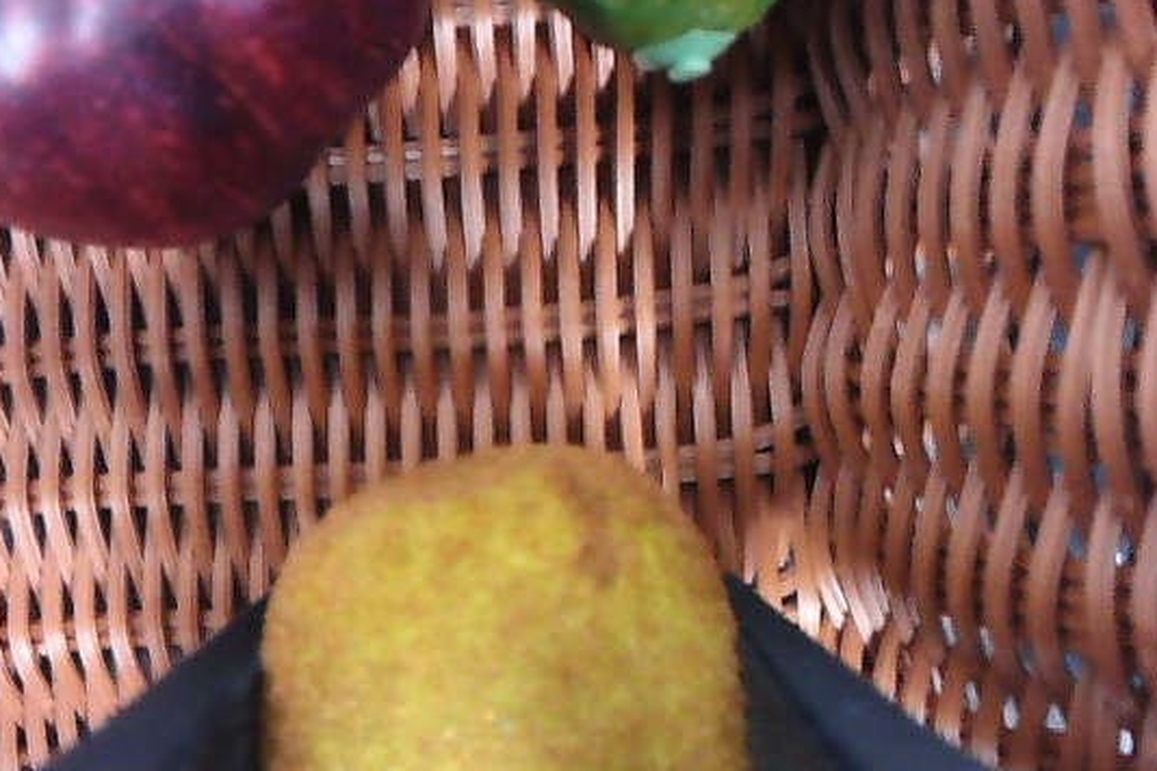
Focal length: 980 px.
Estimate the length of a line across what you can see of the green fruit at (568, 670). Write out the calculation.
Physical size ≈ 4.6 cm
Opposite edges: (265, 670), (737, 670)
Size in pixels = 737 − 265 = 472 px
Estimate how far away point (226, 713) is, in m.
0.09
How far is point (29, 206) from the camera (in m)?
0.09
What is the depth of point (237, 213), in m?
0.10
